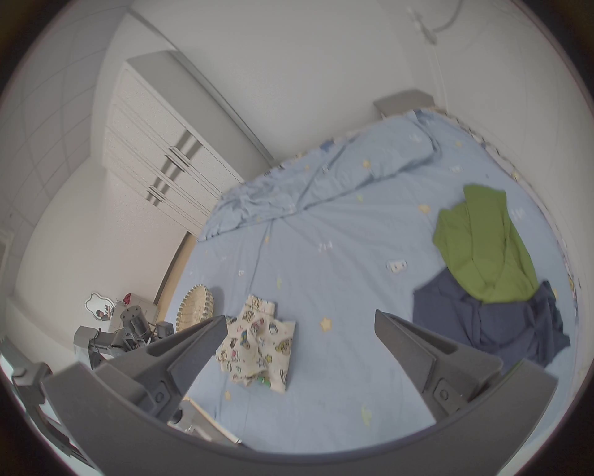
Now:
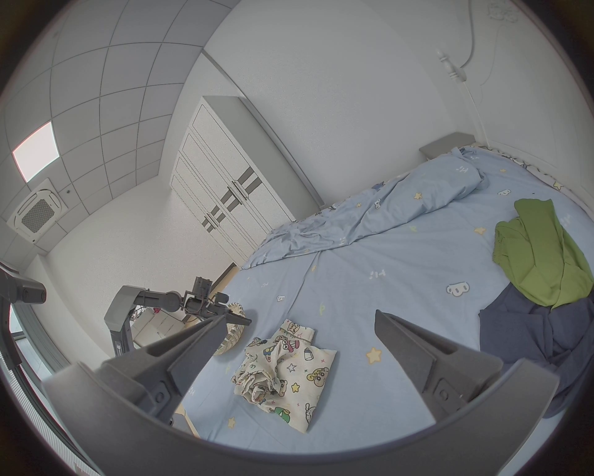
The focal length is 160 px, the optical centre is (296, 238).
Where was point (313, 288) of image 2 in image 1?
[269, 261]
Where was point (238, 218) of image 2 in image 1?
[184, 186]
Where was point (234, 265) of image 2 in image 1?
[189, 234]
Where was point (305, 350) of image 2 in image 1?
[270, 326]
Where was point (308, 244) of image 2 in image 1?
[259, 212]
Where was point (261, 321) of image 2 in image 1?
[228, 298]
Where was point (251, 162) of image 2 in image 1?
[187, 125]
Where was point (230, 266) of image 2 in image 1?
[186, 235]
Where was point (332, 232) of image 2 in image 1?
[281, 199]
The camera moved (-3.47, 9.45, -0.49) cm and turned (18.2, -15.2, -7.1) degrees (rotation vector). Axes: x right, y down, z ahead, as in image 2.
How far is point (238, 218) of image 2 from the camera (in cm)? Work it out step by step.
In image 1: (184, 186)
Lens distortion: too large to triangulate
Estimated depth ≈ 181.0 cm
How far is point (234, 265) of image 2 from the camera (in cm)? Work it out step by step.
In image 1: (189, 234)
Lens distortion: too large to triangulate
Estimated depth ≈ 387.9 cm
